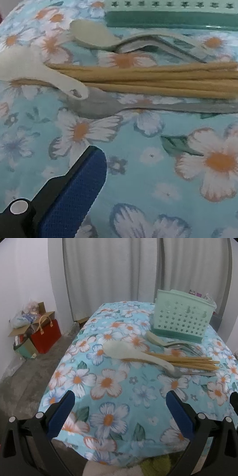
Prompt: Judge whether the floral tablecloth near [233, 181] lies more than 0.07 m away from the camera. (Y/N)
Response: Y

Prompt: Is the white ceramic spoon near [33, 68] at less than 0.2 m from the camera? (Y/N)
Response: N

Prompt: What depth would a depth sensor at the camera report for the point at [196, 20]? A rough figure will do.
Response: Looks like 0.28 m.

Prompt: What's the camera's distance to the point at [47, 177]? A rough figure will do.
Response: Somewhere near 0.20 m.

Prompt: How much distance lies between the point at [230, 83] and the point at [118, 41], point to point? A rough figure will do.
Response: Roughly 0.13 m in a straight line.

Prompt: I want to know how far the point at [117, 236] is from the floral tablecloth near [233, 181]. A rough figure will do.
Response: Roughly 0.08 m in a straight line.

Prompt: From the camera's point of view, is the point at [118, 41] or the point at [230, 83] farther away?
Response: The point at [118, 41] is deeper.

